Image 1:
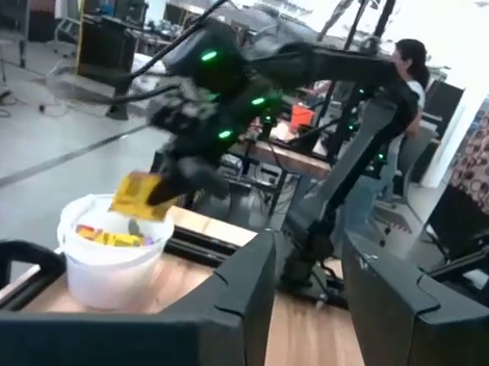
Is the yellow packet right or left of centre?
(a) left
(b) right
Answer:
a
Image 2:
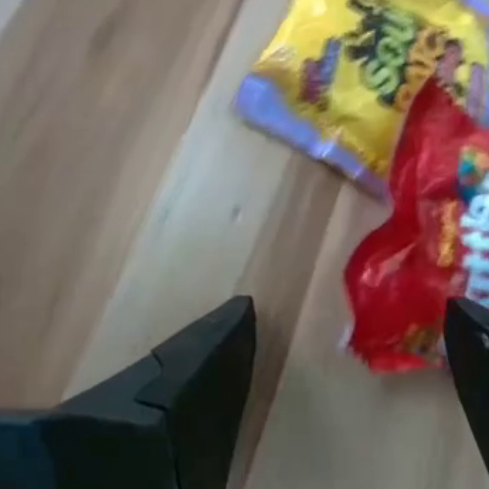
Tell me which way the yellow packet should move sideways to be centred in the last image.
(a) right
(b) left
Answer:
b
